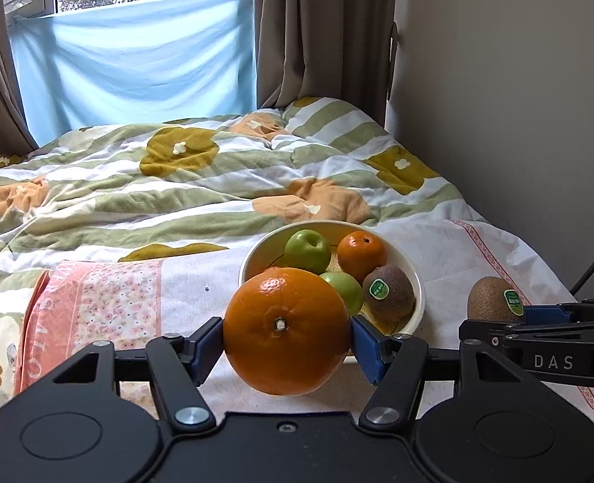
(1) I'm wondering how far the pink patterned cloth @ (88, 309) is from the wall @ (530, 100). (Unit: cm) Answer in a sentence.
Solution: The direct distance between the wall @ (530, 100) and the pink patterned cloth @ (88, 309) works out to 111.6 centimetres.
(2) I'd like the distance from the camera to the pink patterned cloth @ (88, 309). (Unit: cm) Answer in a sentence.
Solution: In this image, the depth of the pink patterned cloth @ (88, 309) is roughly 31.6 centimetres.
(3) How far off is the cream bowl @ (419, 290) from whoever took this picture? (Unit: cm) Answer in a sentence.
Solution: The distance from the camera to the cream bowl @ (419, 290) is 32.7 centimetres.
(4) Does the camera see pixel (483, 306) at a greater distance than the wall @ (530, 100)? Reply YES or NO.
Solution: NO
